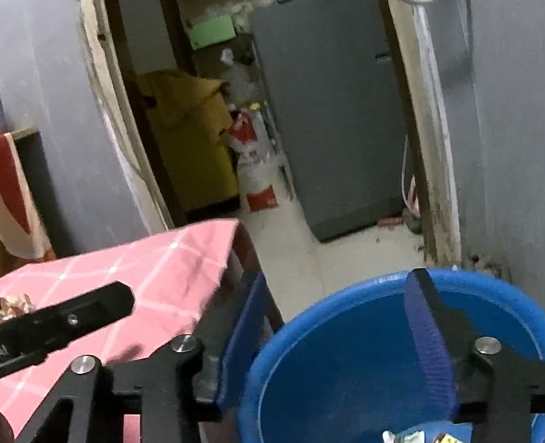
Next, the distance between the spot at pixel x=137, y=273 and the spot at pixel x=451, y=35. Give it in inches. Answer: 30.5
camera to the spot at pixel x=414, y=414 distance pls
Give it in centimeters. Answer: 42.2
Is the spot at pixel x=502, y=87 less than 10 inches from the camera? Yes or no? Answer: No.
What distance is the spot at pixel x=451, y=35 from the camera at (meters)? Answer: 0.637
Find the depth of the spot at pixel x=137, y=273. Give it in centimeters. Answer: 36.1
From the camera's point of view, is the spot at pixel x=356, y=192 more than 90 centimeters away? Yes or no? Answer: Yes.
